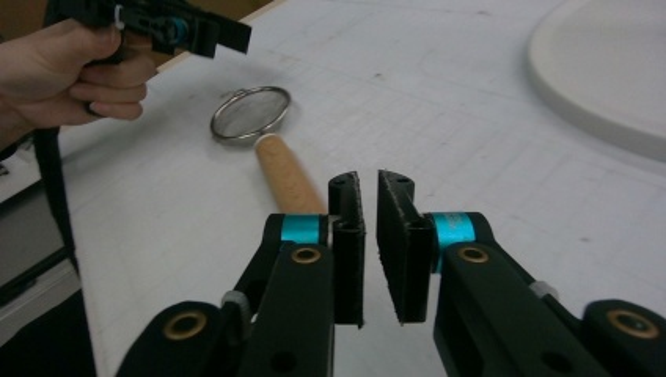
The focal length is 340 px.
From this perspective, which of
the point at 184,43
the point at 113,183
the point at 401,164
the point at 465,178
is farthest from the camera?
the point at 113,183

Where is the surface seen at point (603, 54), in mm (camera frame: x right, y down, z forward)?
(160, -79, 200)

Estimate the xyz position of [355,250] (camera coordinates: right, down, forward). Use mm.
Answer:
(5, 13, 73)

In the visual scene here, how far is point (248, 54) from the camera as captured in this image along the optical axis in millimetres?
411

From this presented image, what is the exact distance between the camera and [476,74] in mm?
245

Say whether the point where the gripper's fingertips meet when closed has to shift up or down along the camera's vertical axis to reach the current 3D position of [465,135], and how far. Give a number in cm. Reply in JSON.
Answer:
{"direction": "up", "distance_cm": 3.8}

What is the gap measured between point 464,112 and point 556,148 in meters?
0.060

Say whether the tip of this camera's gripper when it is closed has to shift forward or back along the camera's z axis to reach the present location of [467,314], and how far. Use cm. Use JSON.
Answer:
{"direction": "back", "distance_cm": 5.4}

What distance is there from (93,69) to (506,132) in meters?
0.308

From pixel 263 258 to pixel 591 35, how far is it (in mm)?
256

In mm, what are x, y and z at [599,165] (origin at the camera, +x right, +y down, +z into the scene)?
(129, -11, 164)

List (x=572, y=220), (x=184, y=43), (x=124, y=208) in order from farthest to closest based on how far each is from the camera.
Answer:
1. (x=124, y=208)
2. (x=184, y=43)
3. (x=572, y=220)

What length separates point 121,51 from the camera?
27.4 cm

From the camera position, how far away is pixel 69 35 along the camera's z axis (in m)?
0.241

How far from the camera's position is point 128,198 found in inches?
10.61

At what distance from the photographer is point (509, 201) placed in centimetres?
16.5

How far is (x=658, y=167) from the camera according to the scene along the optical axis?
15.4 cm

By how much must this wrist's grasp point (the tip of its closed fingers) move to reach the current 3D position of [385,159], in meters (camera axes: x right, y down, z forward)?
(0.024, -0.024, 0.099)

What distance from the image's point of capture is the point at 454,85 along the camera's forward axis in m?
0.243

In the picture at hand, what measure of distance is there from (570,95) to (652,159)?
0.050 m

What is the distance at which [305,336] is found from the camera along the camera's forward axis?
0.157 feet

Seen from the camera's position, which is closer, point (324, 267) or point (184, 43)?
point (324, 267)

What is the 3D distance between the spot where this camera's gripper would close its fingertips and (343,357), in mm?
68

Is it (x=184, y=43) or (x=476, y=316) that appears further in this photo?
(x=184, y=43)

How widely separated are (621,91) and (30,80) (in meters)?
0.384

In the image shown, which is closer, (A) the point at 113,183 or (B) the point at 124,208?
(B) the point at 124,208
